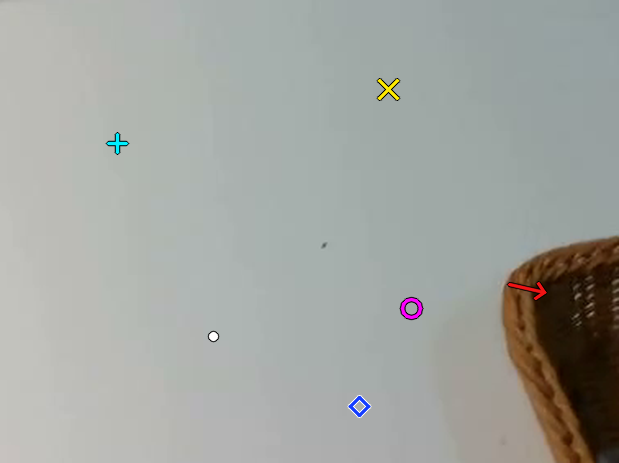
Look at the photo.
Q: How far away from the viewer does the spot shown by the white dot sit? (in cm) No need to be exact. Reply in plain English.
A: Along the camera's viewing axis, the spot shown by the white dot is 55 cm out.
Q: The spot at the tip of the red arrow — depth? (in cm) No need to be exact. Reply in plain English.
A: The camera depth at the spot at the tip of the red arrow is 49 cm.
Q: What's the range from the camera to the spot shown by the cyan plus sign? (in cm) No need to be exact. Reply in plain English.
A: Seen from the camera, the spot shown by the cyan plus sign lies at a depth of 65 cm.
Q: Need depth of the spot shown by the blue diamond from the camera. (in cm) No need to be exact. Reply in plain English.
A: From where the picture was taken, the spot shown by the blue diamond is about 52 cm away.
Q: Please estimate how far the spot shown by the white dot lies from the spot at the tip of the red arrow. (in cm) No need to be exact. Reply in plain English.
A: The 3D distance between the spot shown by the white dot and the spot at the tip of the red arrow comes to 18 cm.
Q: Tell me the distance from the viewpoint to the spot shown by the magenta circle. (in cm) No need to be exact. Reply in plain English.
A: Relative to the camera, the spot shown by the magenta circle sits at a depth of 56 cm.
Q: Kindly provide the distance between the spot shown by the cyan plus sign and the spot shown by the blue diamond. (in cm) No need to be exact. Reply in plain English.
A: The direct distance between the spot shown by the cyan plus sign and the spot shown by the blue diamond works out to 25 cm.
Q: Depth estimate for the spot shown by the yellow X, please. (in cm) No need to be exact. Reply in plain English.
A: The distance between the lens and the spot shown by the yellow X is 67 cm.
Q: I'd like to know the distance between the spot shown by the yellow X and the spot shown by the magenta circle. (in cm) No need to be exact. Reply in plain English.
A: The direct distance between the spot shown by the yellow X and the spot shown by the magenta circle works out to 18 cm.
